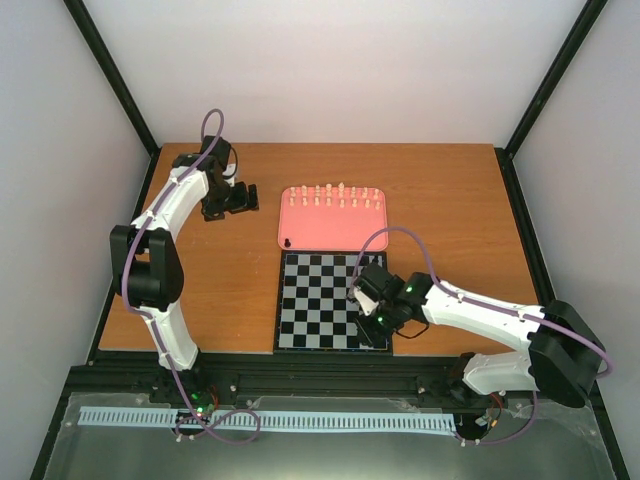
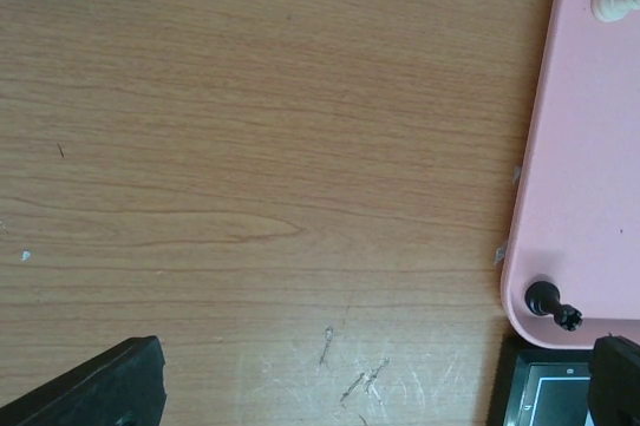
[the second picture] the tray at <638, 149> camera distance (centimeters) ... 22.8
